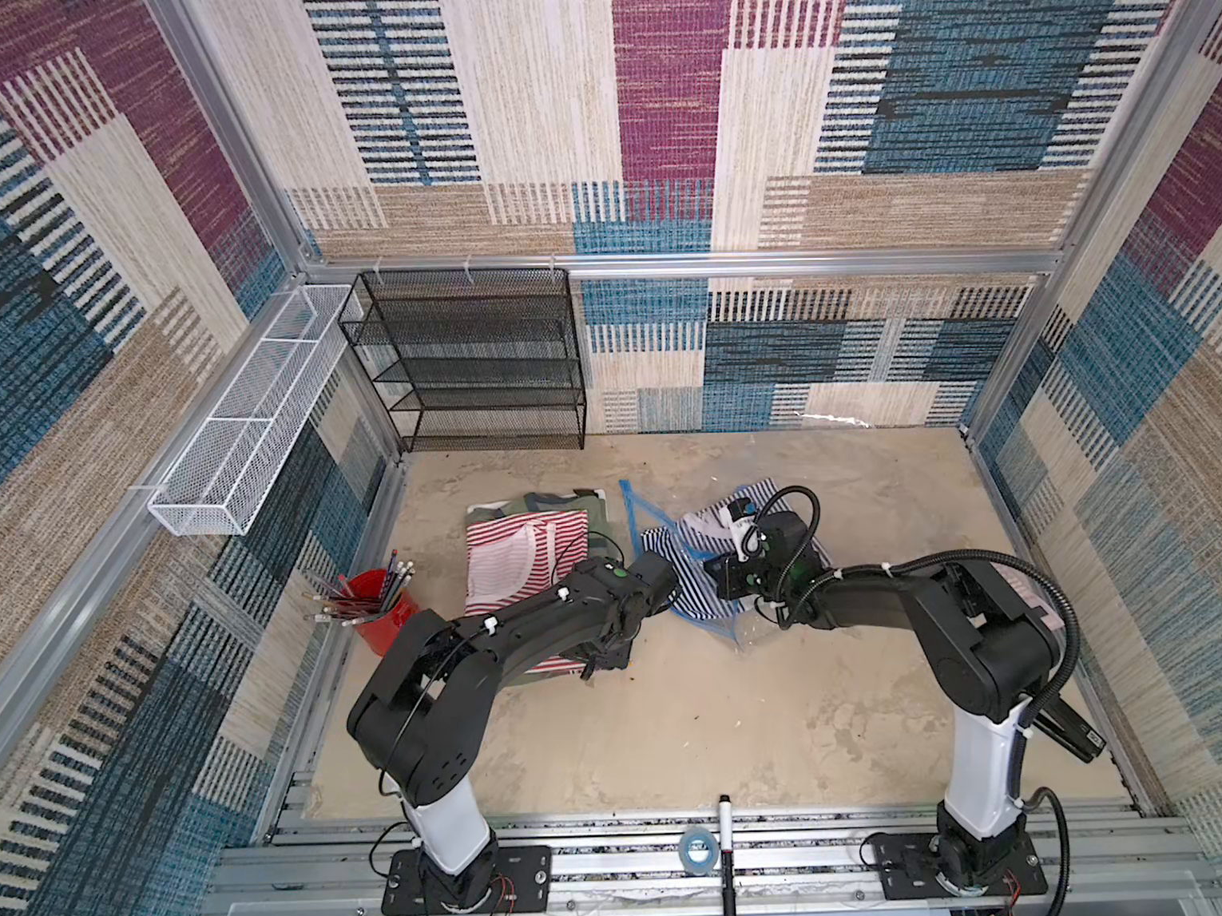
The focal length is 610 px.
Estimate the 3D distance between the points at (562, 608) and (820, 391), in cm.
79.6
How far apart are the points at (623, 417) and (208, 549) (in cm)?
71.8
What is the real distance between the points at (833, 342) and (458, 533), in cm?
76.4
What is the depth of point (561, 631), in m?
0.57
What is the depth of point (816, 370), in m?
1.16
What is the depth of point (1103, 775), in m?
0.83
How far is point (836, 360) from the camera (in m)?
1.15
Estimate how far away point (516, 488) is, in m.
1.16
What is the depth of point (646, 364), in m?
1.14
